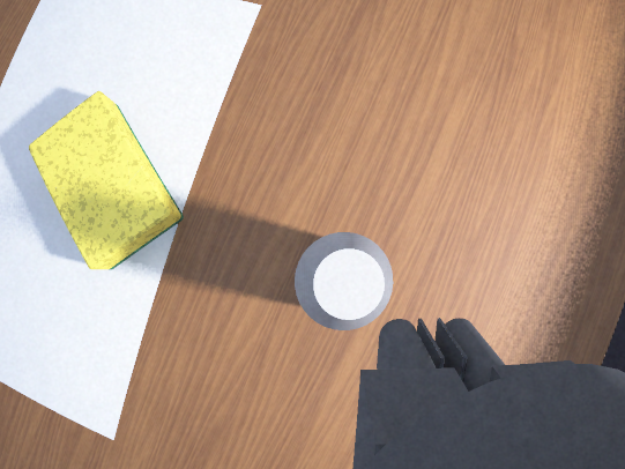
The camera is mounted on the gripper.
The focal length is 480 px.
Which one is less deep in the scene, the sponge at (103,183) or the bottle at (343,281)? Answer in JSON.
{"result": "bottle"}

What depth would a depth sensor at the camera report for the spot at pixel (176,230), in centimeters? Answer in JSON.
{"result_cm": 34.7}

Let me know the depth of the spot at pixel (600,54). (in centimeters) Answer in JSON.
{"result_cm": 35.2}

How far from the camera would you say the spot at pixel (535,23) is, in centimeters? Answer in JSON.
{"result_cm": 35.4}

Give the depth of the spot at pixel (486,183) relative to the camera. (in centimeters) Answer in JSON.
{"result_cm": 34.6}

distance from camera to the spot at pixel (328,25), in centimeters? Answer in JSON.
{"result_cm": 35.6}

